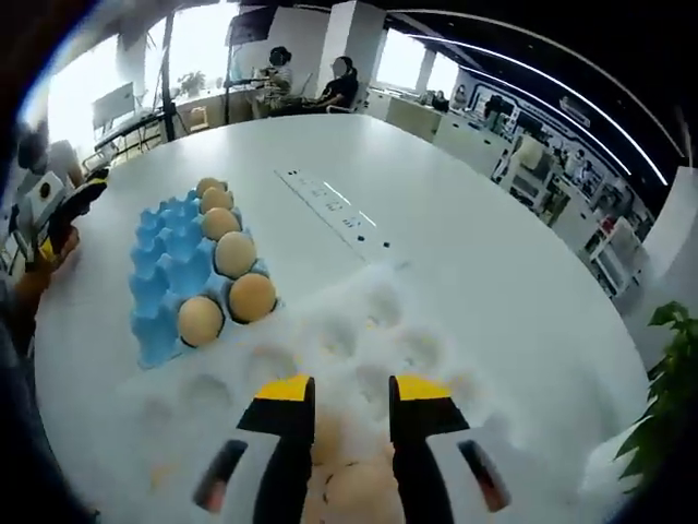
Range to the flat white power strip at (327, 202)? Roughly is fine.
0.33m

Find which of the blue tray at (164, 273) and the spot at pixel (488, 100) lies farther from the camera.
the spot at pixel (488, 100)

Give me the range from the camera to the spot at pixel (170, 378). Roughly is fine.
0.12m

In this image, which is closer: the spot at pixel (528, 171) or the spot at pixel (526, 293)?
the spot at pixel (526, 293)

